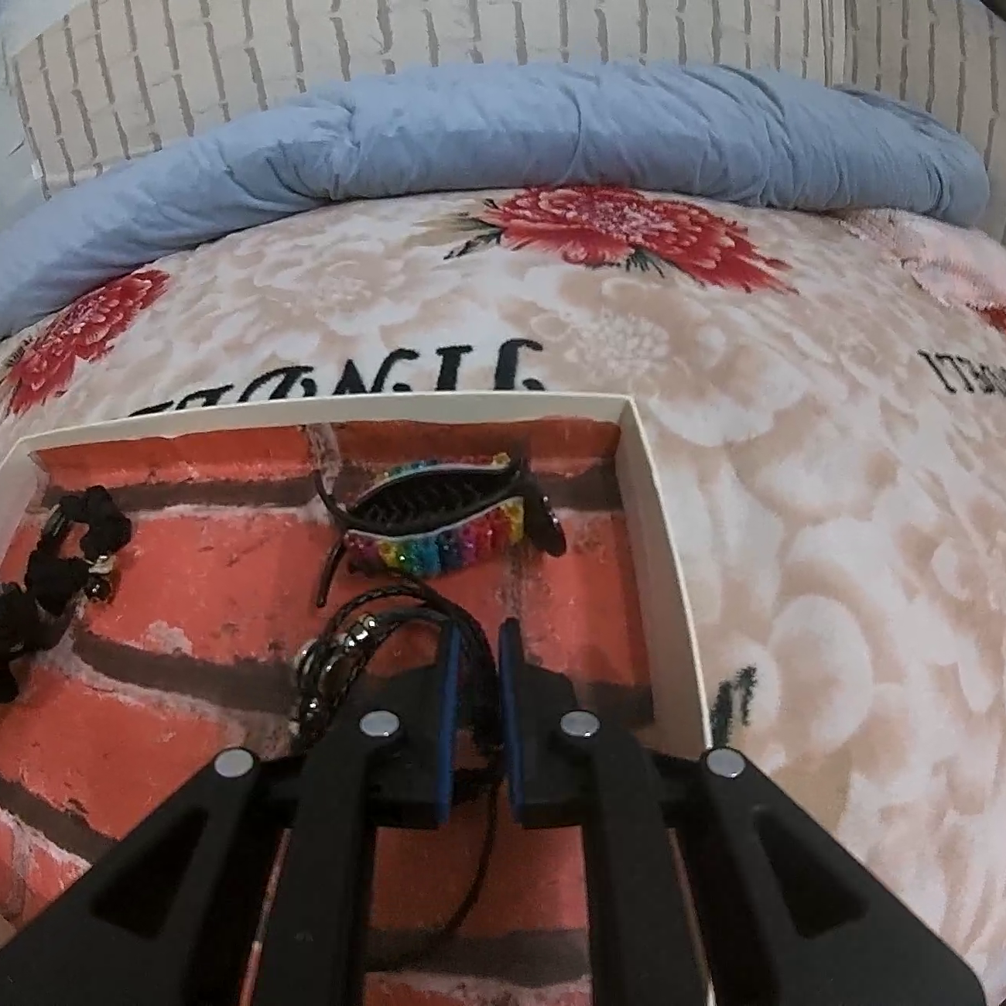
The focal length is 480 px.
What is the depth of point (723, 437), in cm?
18.6
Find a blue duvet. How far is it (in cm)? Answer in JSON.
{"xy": [326, 131], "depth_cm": 38.0}
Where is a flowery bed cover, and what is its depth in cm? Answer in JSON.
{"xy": [871, 456], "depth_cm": 17.1}
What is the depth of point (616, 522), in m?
0.167
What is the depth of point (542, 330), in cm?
24.3
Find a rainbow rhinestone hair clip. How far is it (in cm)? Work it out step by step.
Pixel: (433, 518)
Edge pixels: (340, 534), (541, 491)
Span in pixels = √((541 − 340)² + (534 − 491)²) = 206 px
True span ≈ 6.6 cm
Distance from the camera = focal length × true span ÷ span in pixels = 480 × 6.6 ÷ 206 = 15.4 cm
